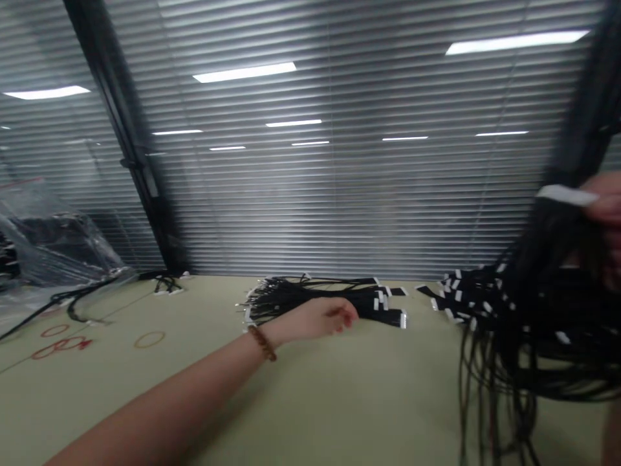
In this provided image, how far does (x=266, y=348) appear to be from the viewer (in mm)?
235

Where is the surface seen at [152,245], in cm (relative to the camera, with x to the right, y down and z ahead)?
(-56.6, 5.9, 76.9)

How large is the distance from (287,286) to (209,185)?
44.9 cm

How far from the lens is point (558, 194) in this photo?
99mm

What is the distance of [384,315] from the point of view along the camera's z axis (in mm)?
411

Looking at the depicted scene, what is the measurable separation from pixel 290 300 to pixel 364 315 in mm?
166

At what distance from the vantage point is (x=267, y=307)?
17.74 inches

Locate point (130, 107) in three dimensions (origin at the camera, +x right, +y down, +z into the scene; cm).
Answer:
(-44.7, -41.8, 54.2)

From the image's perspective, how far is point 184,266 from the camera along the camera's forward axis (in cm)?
70.2

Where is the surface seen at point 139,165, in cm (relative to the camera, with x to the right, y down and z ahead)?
(-46.0, -24.2, 58.2)

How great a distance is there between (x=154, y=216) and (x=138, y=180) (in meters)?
0.135

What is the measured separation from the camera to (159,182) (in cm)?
61.1

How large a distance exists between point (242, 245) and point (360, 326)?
48.8 centimetres

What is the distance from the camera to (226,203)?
0.645 metres

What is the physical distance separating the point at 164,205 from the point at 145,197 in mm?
51

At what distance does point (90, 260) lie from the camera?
0.596m

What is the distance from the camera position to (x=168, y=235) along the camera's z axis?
66.2cm
